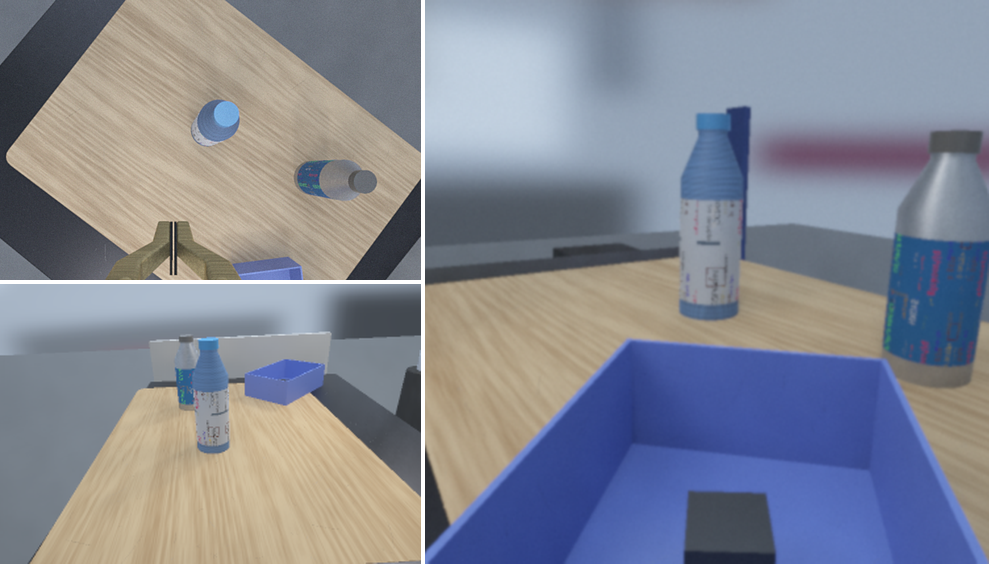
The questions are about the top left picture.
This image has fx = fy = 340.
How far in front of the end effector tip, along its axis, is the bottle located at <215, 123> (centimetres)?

around 25 cm

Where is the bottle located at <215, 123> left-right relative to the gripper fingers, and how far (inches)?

right by 2 in

